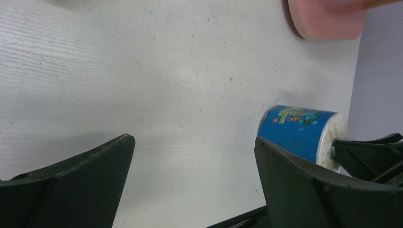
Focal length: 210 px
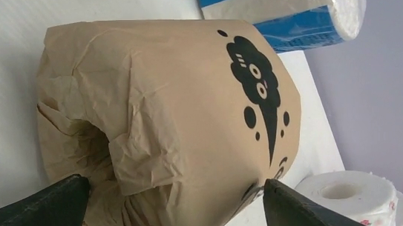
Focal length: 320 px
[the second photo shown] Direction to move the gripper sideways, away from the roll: left.
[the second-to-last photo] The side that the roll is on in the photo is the right.
